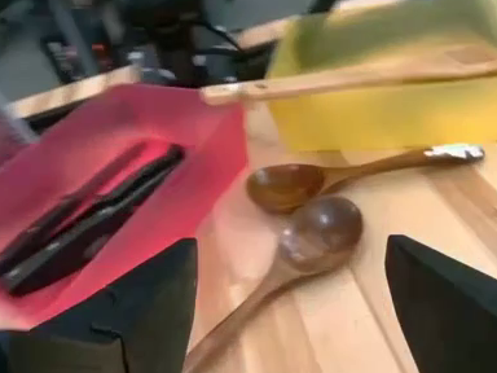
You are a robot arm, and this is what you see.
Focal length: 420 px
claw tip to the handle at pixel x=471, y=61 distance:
0.380 meters
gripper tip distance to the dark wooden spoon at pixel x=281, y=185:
0.249 meters
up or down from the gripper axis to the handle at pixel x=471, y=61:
up
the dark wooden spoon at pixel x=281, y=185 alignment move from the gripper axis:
0.007 meters right, 0.068 meters down
